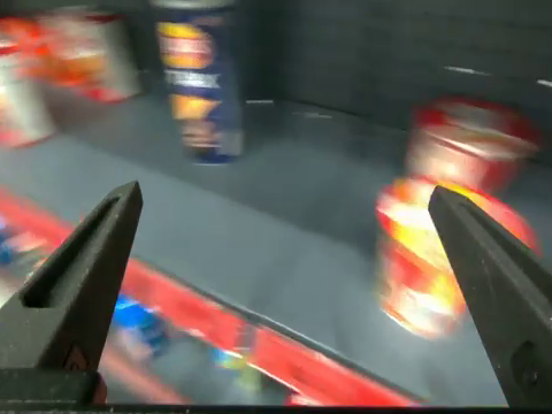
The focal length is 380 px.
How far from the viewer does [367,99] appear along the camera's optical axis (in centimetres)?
49.0

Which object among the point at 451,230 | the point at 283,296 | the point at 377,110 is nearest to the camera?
the point at 451,230

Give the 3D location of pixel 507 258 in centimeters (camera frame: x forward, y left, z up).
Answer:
(9.4, -5.6, -1.2)

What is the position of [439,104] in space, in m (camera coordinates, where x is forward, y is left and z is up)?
(0.422, -0.180, 0.113)

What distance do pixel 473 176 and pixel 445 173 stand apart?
0.086 feet

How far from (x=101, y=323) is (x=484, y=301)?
9.5 cm

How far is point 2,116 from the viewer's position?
507mm

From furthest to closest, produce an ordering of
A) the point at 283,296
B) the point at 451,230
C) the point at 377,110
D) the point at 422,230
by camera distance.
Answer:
the point at 377,110, the point at 283,296, the point at 422,230, the point at 451,230

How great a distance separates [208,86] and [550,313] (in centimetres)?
41.1

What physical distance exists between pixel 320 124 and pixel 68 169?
35.2 centimetres

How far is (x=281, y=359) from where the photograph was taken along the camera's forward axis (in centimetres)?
33.1

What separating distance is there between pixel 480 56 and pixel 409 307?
276 mm

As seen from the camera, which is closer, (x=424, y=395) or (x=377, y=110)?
(x=424, y=395)

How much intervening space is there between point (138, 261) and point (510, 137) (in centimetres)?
39.8

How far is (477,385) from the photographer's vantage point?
0.297 meters

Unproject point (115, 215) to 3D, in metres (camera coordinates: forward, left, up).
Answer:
(0.103, 0.044, -0.002)

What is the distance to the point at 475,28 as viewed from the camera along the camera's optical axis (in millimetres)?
389

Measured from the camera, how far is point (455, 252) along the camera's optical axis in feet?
0.364

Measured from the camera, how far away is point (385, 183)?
18.54 inches

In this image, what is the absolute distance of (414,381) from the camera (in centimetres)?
29.9

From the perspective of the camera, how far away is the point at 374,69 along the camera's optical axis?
1.518 ft

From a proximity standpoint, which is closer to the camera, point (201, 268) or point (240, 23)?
point (201, 268)

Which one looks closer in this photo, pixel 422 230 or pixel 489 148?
pixel 422 230
